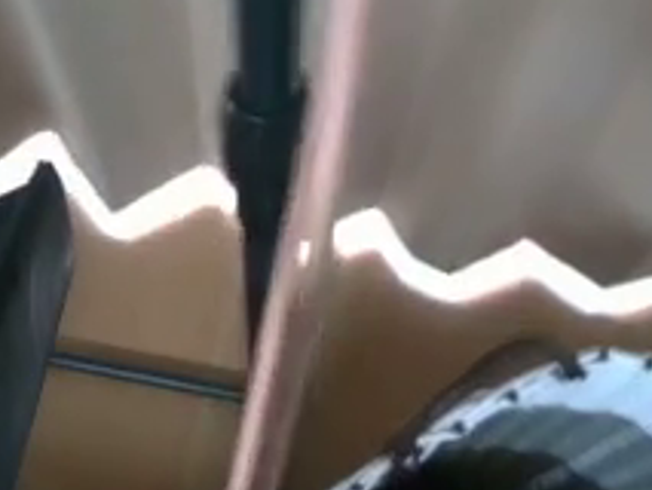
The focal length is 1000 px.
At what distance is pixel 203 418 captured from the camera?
1038 millimetres

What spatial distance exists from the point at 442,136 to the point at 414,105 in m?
0.056

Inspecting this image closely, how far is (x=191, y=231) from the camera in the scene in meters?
1.089

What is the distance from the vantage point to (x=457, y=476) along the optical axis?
0.996m

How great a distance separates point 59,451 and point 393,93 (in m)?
0.496

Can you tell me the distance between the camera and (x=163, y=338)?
41.57 inches

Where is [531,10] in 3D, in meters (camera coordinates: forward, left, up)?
(0.750, -0.156, 0.177)

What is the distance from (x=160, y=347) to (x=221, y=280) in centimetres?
9.6

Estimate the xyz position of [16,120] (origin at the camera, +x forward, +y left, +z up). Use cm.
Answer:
(102.7, 31.3, 12.6)

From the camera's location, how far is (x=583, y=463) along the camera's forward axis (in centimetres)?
91.3

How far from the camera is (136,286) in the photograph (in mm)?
1066

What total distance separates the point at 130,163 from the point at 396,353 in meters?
0.354

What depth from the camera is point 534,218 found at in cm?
107.2

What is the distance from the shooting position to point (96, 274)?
106.9 cm

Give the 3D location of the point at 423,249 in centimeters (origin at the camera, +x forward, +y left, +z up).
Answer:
(113.3, -11.2, -0.5)

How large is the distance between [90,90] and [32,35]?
87 millimetres

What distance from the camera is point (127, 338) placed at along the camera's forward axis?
1.052m
